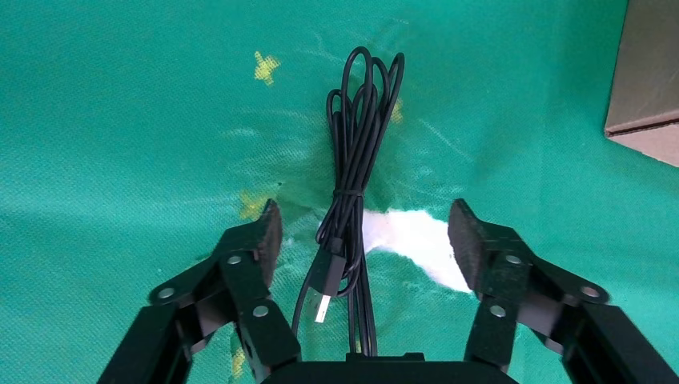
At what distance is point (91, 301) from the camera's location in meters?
0.17

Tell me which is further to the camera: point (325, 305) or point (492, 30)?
point (492, 30)

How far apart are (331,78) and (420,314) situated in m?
0.14

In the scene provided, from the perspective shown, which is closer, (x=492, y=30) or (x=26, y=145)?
(x=26, y=145)

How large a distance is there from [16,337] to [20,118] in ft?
0.33

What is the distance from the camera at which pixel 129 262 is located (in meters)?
0.17

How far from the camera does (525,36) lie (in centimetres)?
21.9

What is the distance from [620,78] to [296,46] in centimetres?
21.0

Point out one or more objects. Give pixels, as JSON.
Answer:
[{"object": "thinner black bundled cable", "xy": [353, 184]}]

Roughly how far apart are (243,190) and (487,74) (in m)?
0.16

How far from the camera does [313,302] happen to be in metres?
0.19

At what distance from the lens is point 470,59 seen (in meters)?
0.21

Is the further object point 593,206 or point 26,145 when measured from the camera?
point 593,206

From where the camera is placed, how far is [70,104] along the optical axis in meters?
0.17

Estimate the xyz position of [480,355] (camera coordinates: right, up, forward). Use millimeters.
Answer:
(31, -36, 78)

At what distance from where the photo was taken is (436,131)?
8.06 inches

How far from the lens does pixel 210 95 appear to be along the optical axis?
17.9cm

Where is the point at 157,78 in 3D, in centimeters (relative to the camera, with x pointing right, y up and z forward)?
(-9.2, 5.9, 17.4)
